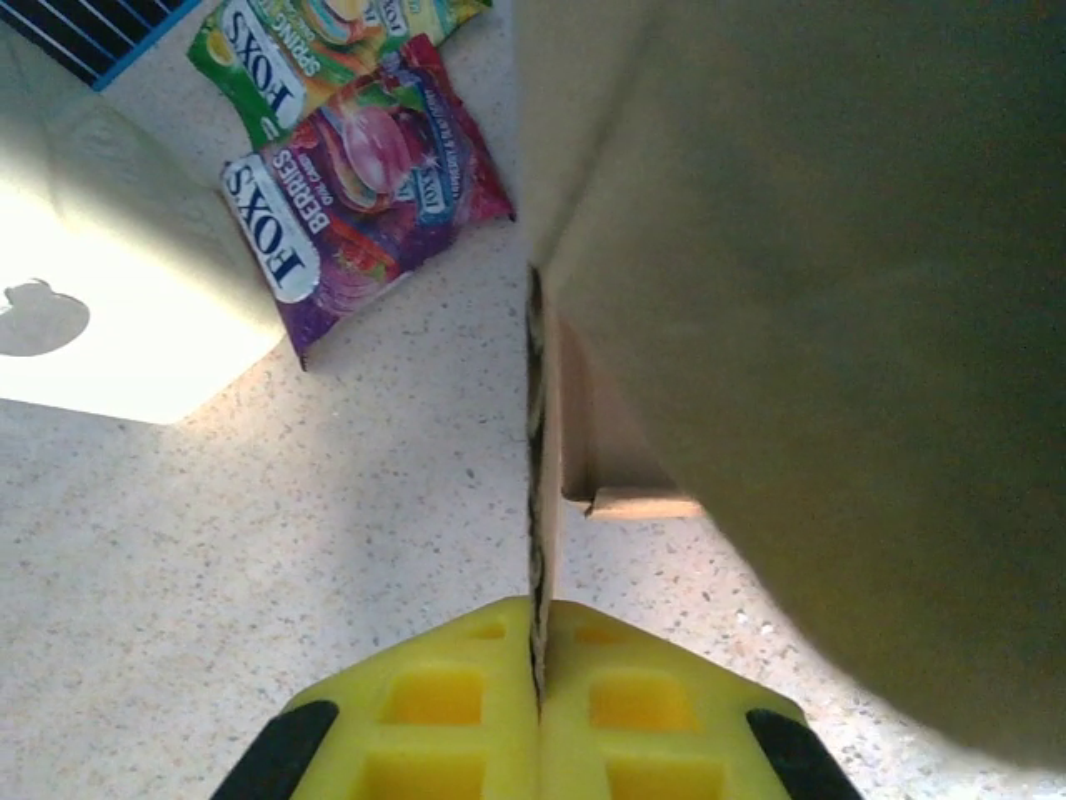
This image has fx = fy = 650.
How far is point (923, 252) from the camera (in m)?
0.225
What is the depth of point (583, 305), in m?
0.275
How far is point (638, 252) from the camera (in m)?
0.263
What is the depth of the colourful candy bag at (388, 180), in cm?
34.9
